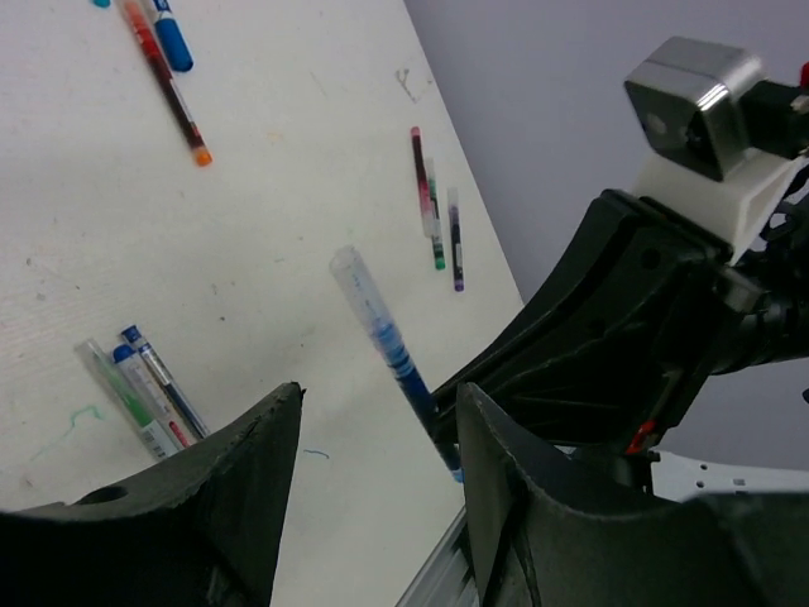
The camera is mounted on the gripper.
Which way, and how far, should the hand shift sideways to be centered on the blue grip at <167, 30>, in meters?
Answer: Left by 0.155 m
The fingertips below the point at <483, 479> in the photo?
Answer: No
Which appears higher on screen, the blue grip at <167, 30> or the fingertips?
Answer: The blue grip at <167, 30>
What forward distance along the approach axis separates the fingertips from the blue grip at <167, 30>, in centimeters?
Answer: About 27.9 cm
